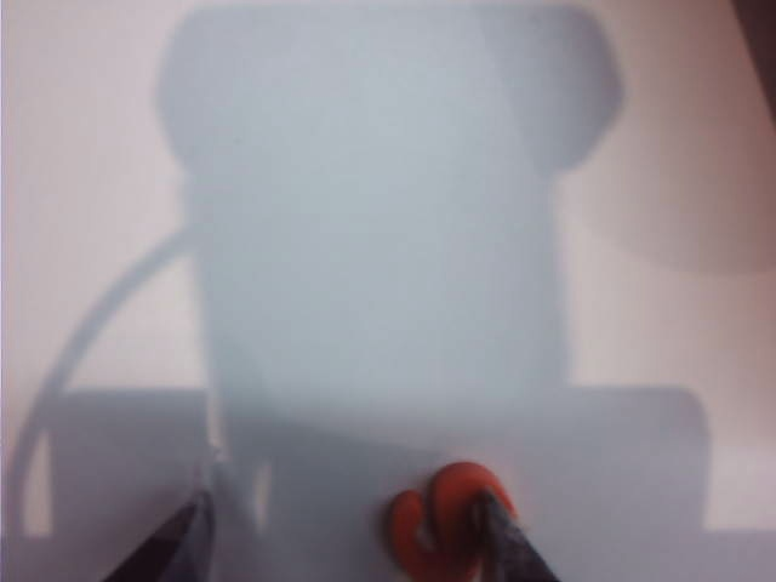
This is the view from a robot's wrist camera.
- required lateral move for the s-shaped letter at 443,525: right
